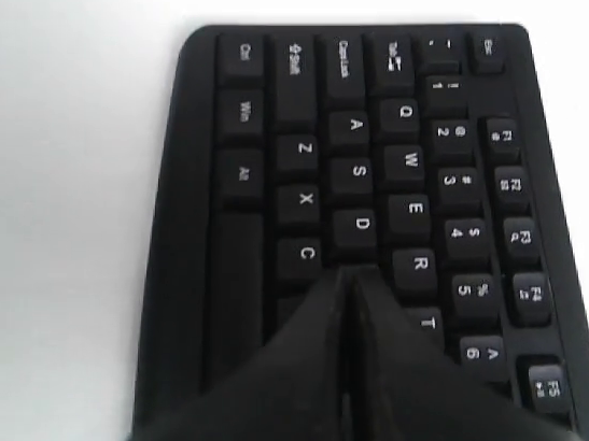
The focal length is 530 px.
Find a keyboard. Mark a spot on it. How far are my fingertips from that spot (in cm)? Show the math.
Where the fingertips would meet: at (348, 335), depth: about 12.0 cm
Keyboard: at (328, 146), depth: about 19.0 cm
Forward = object depth - fingertip depth = 19.0 - 12.0 = 7.0 cm
Right of the fingertips: about -0.6 cm
Down from the fingertips: about -4.8 cm
Distance = sqrt(forward^2 + right^2 + down^2) = sqrt(7.0^2 + (-0.6)^2 + (-4.8)^2) = 8.5 cm
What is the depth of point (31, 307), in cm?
17.9
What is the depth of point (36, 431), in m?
0.166
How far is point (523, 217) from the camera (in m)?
0.184
